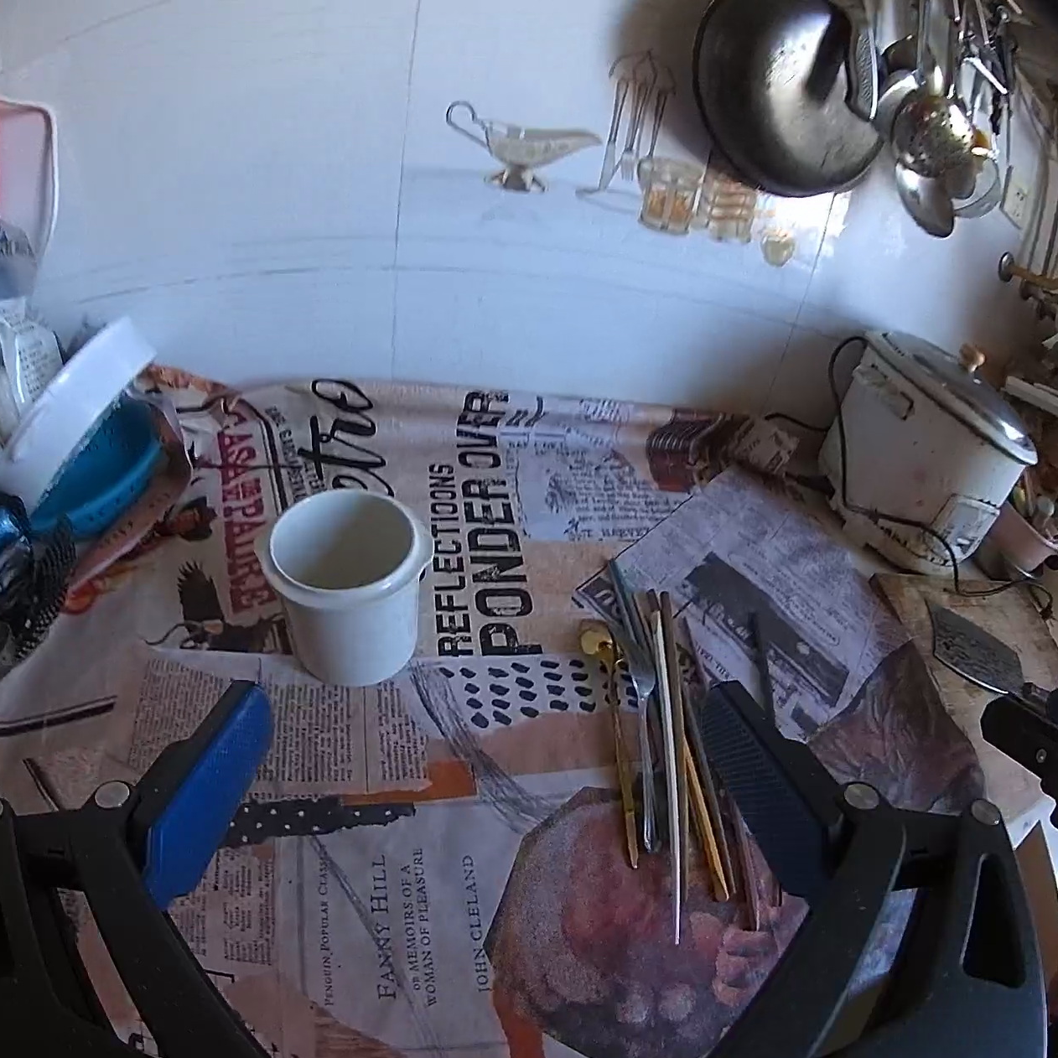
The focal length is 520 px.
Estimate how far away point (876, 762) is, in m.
0.285
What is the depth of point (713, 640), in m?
0.361
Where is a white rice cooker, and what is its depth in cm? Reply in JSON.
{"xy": [903, 467], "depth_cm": 39.3}
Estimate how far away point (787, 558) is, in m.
0.443
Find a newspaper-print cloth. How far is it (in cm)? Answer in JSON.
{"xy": [423, 902], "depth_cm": 21.6}
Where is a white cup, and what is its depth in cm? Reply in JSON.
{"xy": [344, 557], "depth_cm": 29.9}
